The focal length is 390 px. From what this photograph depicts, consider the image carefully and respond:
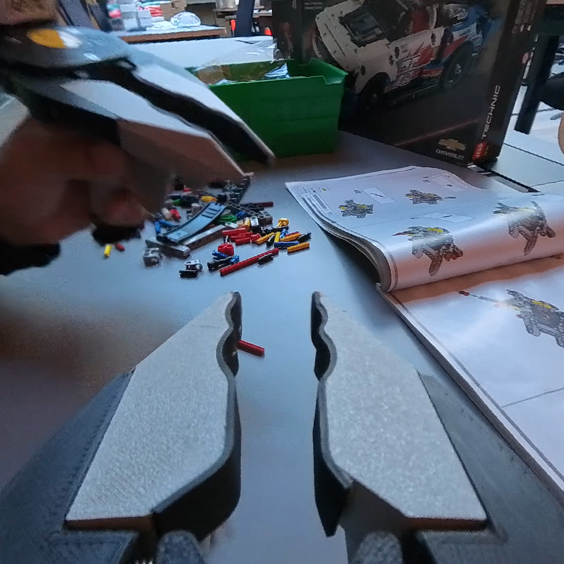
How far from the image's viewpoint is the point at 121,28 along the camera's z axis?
3737 millimetres

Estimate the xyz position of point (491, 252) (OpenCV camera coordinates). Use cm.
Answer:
(16.4, -1.9, 31.4)

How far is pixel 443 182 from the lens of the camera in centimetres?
51.0

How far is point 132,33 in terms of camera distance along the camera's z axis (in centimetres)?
332.7

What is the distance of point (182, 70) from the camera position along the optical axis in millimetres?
261

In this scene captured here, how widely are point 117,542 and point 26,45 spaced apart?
0.264 m

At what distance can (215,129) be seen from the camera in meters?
0.233

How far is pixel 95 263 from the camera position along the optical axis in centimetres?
38.1

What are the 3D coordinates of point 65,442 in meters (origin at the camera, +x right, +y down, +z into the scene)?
(-0.042, 0.032, 0.072)

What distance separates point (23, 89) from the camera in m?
0.206

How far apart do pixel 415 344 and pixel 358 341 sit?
177 millimetres

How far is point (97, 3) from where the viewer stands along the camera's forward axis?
202.89 inches

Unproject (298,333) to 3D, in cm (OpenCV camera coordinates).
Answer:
(1.2, 4.0, 28.1)

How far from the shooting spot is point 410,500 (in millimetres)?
62
